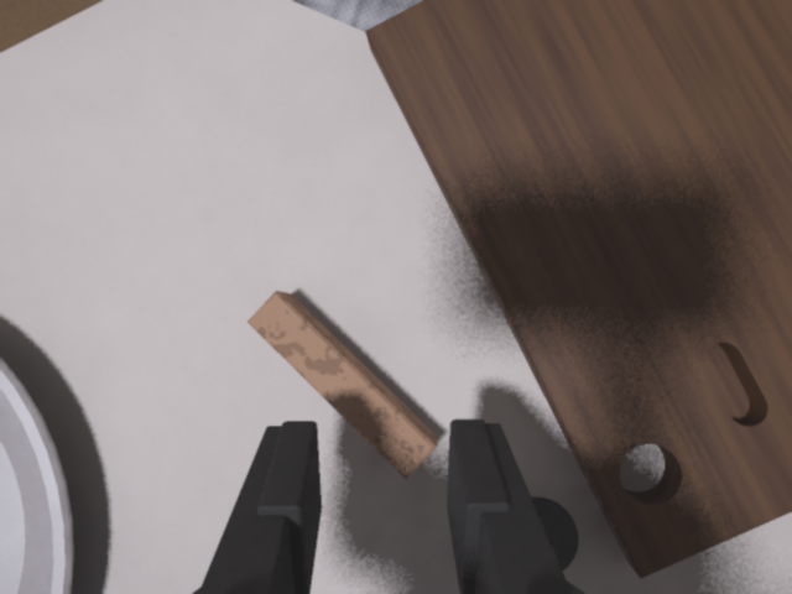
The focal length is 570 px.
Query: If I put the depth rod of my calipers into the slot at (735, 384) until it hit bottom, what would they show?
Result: 0.009 meters
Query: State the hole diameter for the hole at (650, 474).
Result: 0.016 meters
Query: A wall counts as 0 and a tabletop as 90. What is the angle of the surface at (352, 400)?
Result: 90°
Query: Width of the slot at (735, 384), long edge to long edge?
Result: 0.010 meters
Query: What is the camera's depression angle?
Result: 84°
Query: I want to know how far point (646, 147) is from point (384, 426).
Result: 0.103 meters
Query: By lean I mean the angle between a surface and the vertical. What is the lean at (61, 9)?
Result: 0°
